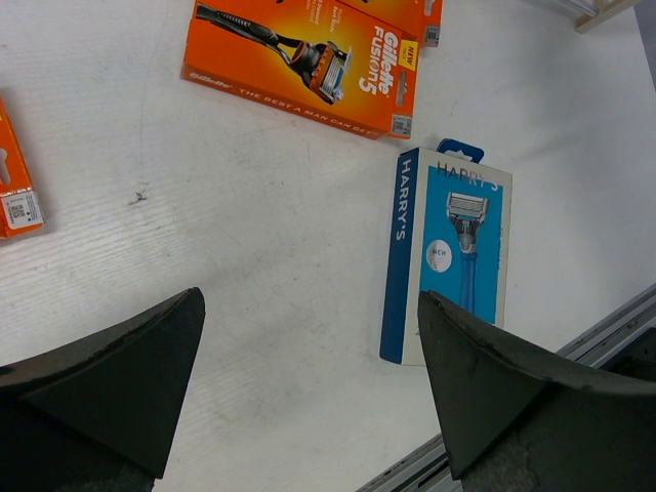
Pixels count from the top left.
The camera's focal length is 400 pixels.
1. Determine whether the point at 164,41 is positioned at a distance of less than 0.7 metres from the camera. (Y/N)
Y
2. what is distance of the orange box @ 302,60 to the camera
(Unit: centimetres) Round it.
32 centimetres
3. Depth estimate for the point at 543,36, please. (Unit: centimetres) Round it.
48 centimetres
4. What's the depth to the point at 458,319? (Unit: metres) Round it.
0.11 metres
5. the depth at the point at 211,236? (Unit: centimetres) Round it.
31 centimetres
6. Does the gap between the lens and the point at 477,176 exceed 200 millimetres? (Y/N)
Y
